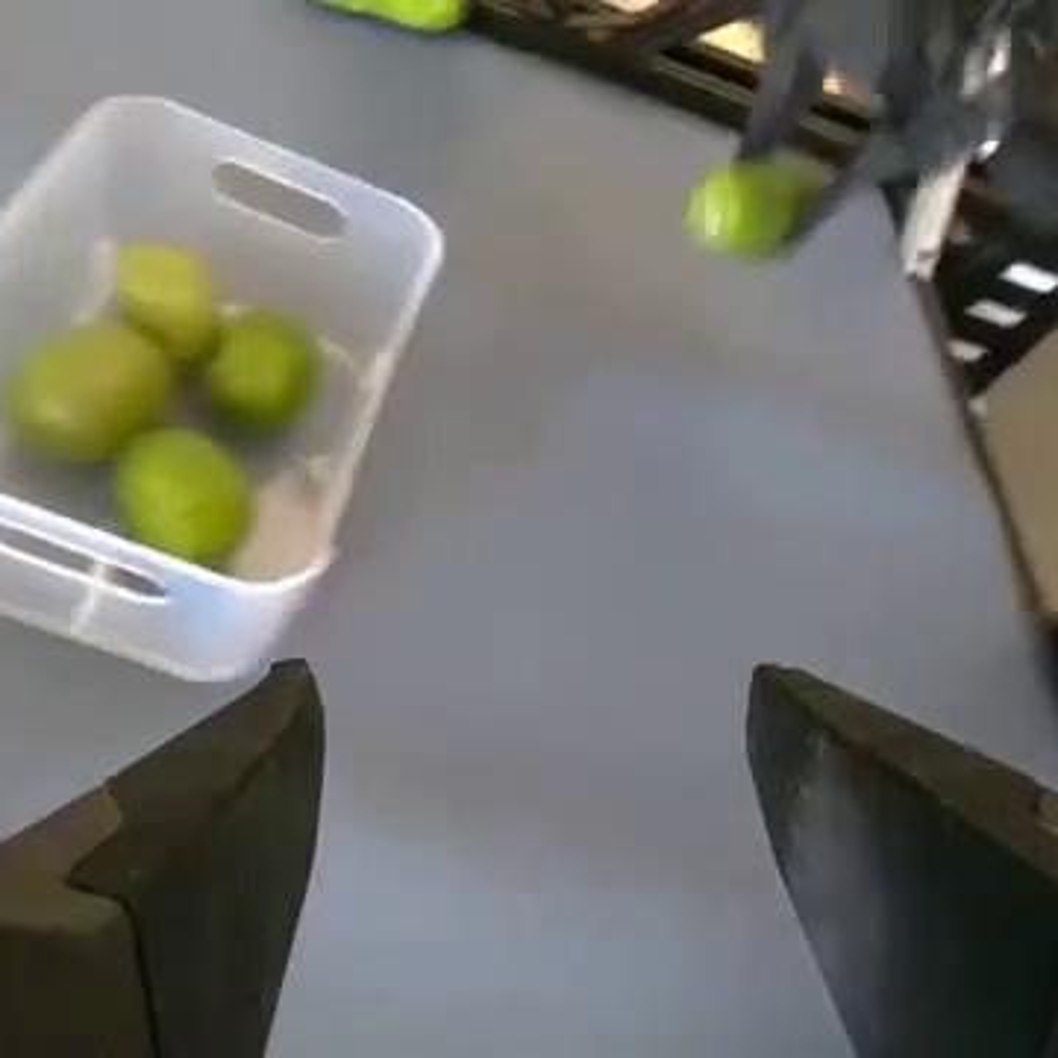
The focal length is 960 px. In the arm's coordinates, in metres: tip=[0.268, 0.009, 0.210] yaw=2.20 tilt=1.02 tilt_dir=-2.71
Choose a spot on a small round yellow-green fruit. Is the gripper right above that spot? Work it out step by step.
Small round yellow-green fruit: at (89, 386)
Going straight down, the gripper lands at: (257, 1031)
Error right in the picture ~ -0.089 m
Error up in the picture ~ 0.190 m
Picture right, in the arm's axes = (cos(yaw), sin(yaw)) = (cos(2.20), sin(2.20)) = (-0.589, 0.808)
Picture up, in the arm's axes = (-sin(yaw), cos(yaw)) = (-0.808, -0.589)
Move = error right * picture right + error up * picture up = -0.089 * (-0.589, 0.808) + 0.190 * (-0.808, -0.589) = (-0.101, -0.184) m
Target = tip + move = (0.268, 0.009) + (-0.101, -0.184) = (0.167, -0.175) m
Length of the move = sqrt((-0.101)**2 + (-0.184)**2) = 0.210 m
Lined up (within 0.02 m)? 0.210 >= 0.02, so no
